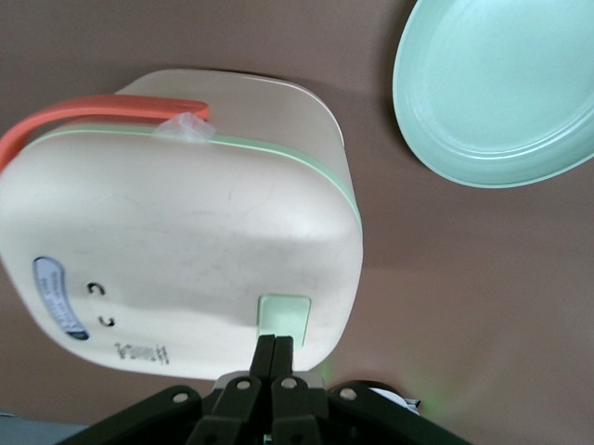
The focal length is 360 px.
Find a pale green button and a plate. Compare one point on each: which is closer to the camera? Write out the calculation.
Pale green button: pixel (283, 314), depth ≈ 18.1 cm
Plate: pixel (494, 83), depth ≈ 27.9 cm
Comparison: 18.1 < 27.9
Closer: pale green button
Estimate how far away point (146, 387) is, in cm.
58.6
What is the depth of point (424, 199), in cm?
35.1
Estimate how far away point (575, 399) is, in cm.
55.1
